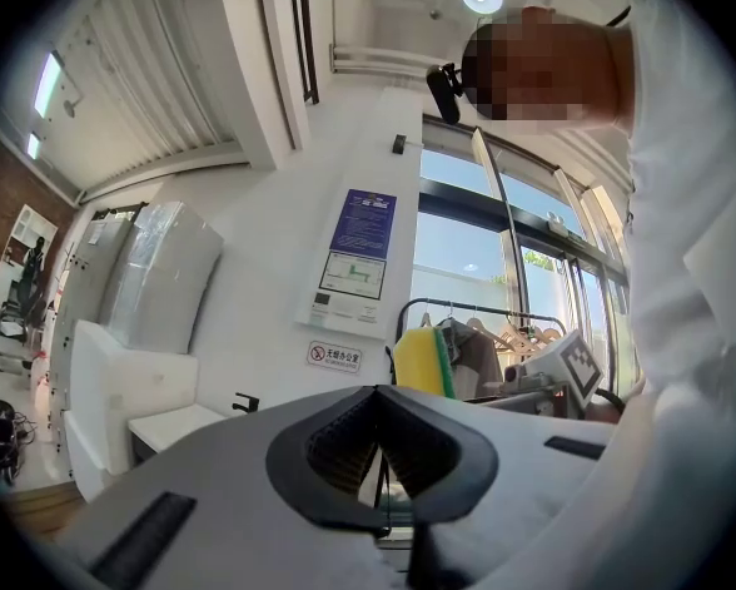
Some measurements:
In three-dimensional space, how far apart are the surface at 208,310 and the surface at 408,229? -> ~124.0 cm
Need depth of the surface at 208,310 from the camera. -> ~88.7 cm
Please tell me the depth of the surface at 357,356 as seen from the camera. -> ~87.0 cm
